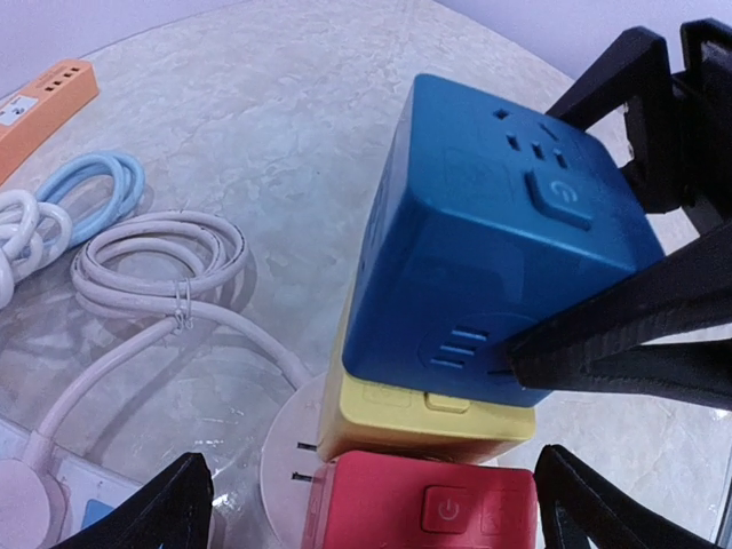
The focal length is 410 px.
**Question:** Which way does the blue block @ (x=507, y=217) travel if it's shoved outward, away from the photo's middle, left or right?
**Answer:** right

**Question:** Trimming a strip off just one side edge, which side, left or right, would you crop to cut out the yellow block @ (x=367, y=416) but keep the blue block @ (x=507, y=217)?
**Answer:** left

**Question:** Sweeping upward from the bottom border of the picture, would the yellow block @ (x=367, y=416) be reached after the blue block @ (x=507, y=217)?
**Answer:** no

